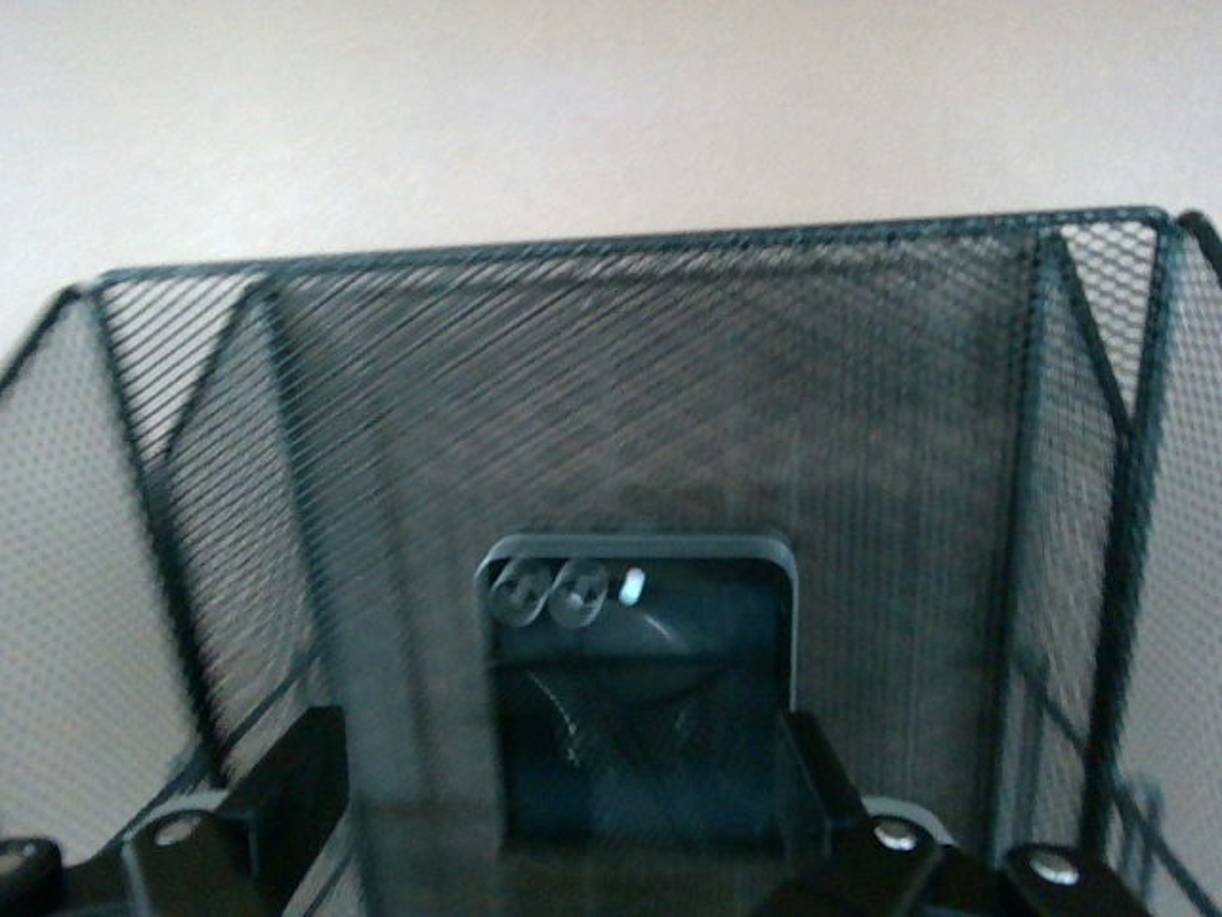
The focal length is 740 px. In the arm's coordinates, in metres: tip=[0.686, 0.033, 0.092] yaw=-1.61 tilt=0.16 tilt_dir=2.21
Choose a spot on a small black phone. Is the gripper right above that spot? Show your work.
Small black phone: at (638, 669)
Spot straight below the gripper: (605, 608)
Gap right in the picture ~ 0.010 m
Gap up in the picture ~ -0.021 m
Picture right, in the arm's axes = (cos(yaw), sin(yaw)) = (cos(-1.61), sin(-1.61)) = (-0.039, -0.999)
Picture up, in the arm's axes = (-sin(yaw), cos(yaw)) = (0.999, -0.039)
Move = gap right * picture right + gap up * picture up = 0.010 * (-0.039, -0.999) + (-0.021) * (0.999, -0.039) = (-0.021, -0.009) m
Target = tip + move = (0.686, 0.033) + (-0.021, -0.009) = (0.665, 0.024) m
Distance to move = sqrt((-0.021)**2 + (-0.009)**2) = 0.023 m
Lined up (within 0.02 m)? 0.023 >= 0.02, so no
